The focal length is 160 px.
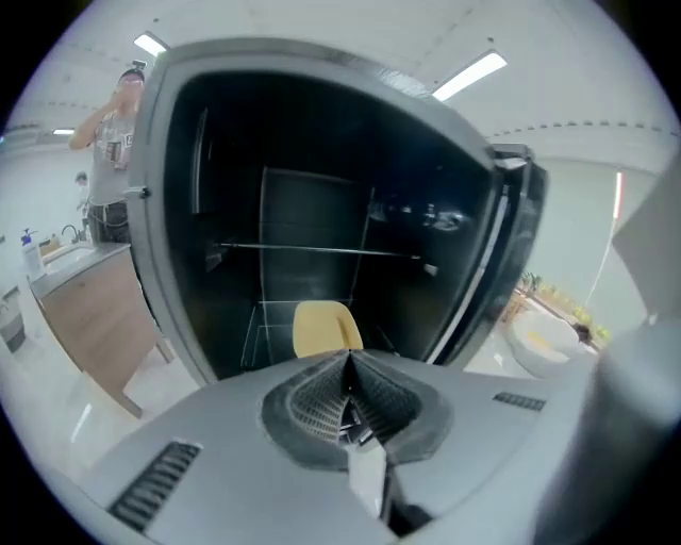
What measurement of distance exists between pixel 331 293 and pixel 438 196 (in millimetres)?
360

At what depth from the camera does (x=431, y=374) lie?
6.5 cm

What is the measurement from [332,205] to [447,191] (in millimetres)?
250

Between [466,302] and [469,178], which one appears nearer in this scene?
[469,178]

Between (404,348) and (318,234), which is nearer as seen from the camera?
(404,348)

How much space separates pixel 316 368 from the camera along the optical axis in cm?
8.0

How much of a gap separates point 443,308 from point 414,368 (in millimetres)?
192

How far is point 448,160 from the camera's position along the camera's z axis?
14.4 cm

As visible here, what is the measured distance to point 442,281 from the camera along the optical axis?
0.222 metres

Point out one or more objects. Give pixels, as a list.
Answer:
- container (326, 328)
- wire shelf (318, 249)

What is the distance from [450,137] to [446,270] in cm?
17.3

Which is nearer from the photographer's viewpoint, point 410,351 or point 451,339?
point 451,339

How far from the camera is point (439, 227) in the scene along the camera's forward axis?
0.688ft

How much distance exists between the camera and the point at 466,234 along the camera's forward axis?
0.602ft

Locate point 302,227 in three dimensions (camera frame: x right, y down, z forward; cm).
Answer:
(-9.4, -10.7, 37.0)

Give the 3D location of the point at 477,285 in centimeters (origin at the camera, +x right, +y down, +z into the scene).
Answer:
(18.4, 1.9, 18.1)

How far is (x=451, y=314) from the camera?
0.212 m

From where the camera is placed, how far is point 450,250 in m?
0.205
